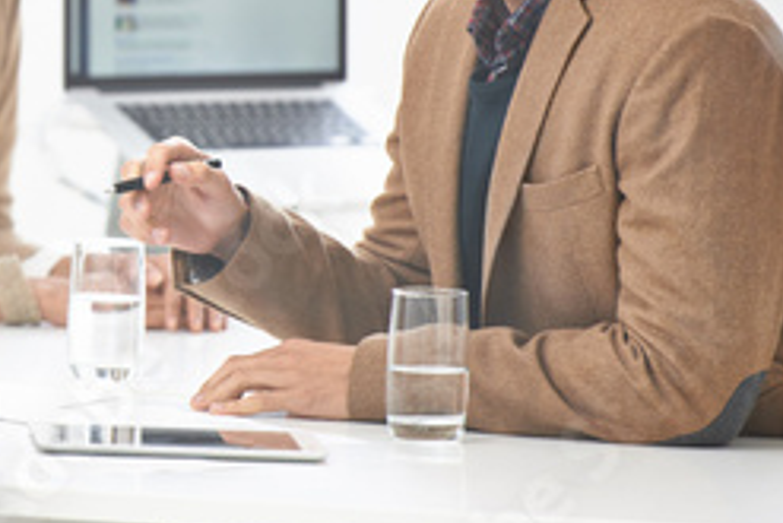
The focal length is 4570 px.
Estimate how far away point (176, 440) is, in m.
3.833
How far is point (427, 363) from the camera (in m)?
3.862
